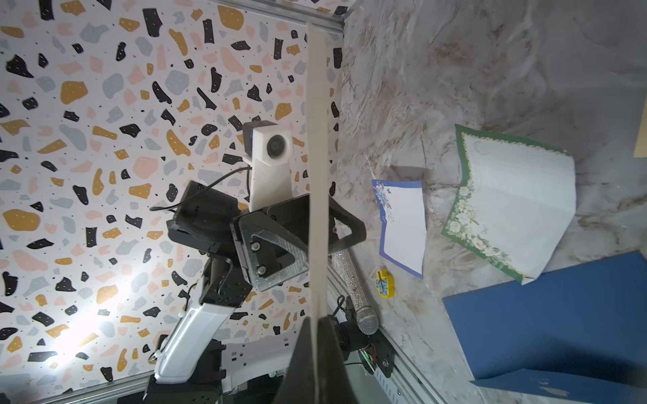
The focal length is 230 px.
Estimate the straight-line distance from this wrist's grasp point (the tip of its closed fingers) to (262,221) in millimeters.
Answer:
108

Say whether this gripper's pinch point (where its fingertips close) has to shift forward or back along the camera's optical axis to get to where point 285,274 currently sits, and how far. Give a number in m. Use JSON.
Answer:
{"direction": "forward", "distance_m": 0.091}

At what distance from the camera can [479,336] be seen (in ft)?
1.034

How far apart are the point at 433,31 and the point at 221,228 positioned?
0.429 metres

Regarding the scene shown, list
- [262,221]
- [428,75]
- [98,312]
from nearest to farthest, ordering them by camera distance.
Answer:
[262,221]
[428,75]
[98,312]

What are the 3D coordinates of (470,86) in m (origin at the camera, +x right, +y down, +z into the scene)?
(0.213, -0.149, 0.317)

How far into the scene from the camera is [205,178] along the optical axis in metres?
0.679

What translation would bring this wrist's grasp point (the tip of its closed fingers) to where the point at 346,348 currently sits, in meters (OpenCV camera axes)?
(0.064, 0.274, 0.438)

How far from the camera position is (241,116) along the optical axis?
67.6 cm

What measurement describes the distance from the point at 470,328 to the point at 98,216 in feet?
2.867

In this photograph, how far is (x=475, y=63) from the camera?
30.8 centimetres

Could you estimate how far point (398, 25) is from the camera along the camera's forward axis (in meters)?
0.445

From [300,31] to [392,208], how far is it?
1.878 feet

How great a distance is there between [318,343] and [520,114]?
331 millimetres

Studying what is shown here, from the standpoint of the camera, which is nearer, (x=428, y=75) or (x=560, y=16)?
(x=560, y=16)

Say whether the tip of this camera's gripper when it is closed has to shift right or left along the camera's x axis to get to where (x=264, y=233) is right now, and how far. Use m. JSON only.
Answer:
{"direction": "left", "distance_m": 0.044}

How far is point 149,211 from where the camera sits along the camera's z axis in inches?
25.53

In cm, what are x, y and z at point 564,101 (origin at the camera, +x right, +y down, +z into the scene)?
(24.9, -9.4, 22.9)

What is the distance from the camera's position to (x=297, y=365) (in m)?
0.068

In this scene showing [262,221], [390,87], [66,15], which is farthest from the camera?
[66,15]

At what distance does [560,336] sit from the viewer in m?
0.237

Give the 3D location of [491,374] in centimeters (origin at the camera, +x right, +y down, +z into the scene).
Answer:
(23.0, 21.6, 30.1)

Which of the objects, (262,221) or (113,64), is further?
(113,64)

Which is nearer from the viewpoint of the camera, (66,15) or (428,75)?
(428,75)

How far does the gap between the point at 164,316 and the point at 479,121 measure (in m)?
0.935

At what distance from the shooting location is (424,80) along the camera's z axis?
39.0 cm
